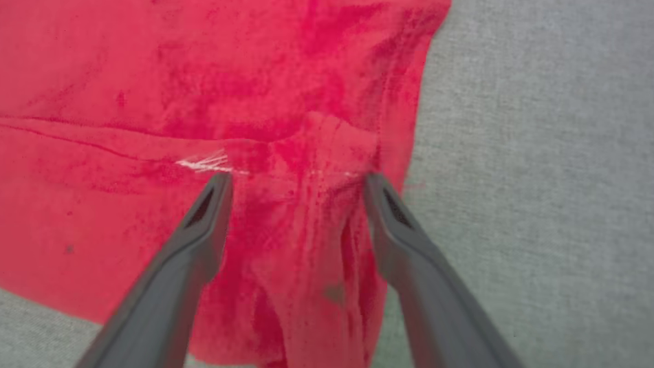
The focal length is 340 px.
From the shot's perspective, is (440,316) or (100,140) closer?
(440,316)

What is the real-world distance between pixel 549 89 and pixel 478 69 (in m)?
0.03

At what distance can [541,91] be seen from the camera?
151 mm

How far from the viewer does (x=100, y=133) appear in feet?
0.44

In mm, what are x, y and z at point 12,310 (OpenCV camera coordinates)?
(-129, 53, 125)

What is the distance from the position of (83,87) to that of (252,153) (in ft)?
0.28

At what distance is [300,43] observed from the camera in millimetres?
146

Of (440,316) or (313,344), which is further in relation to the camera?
(313,344)

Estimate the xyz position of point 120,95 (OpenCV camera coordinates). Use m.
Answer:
(-0.091, -0.039, 0.138)

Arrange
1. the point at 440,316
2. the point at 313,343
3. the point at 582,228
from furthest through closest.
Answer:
the point at 582,228, the point at 313,343, the point at 440,316

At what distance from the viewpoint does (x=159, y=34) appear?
0.14m

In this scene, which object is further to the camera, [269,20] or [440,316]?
[269,20]

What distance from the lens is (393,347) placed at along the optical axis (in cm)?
12.9

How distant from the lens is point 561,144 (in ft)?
0.48

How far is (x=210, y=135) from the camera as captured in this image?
0.14 meters

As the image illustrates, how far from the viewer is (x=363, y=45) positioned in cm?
13.8

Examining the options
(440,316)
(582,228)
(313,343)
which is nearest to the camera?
(440,316)

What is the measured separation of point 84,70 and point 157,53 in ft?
0.12

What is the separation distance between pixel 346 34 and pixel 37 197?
148 millimetres

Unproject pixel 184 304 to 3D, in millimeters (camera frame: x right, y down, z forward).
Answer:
(-30, 26, 70)

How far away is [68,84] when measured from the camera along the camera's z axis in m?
0.14

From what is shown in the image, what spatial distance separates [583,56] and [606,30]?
2.0 cm
